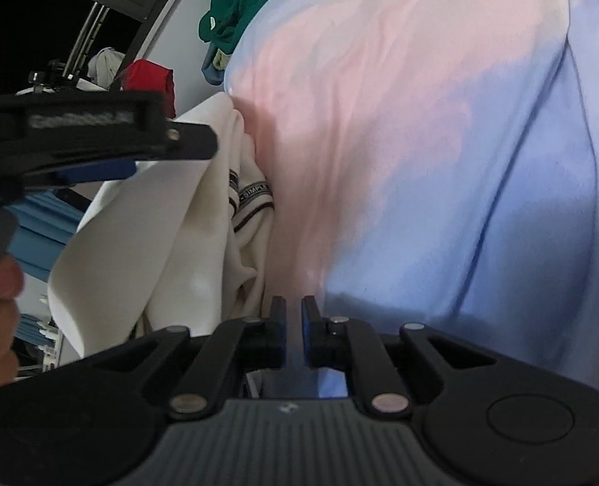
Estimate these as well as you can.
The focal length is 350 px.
Q1. Which is the far one, point (377, 91) or point (502, 212)?
A1. Point (377, 91)

Q2. What distance separates the bedcover at (469, 167) from the camera?
A2. Roughly 14.5 cm

Q3. What's the distance from my viewpoint to point (471, 327)?
A3. Roughly 13.2 cm

Q4. Depth of point (176, 82) minus depth of point (472, 200)?
A4. Roughly 137.9 cm

